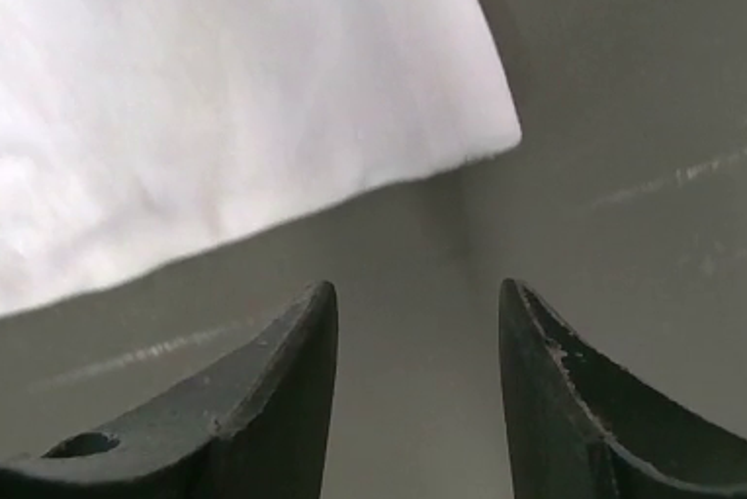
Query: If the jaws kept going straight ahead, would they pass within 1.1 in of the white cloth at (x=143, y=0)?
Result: No.
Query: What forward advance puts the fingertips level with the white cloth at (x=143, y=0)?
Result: 2.4 in.
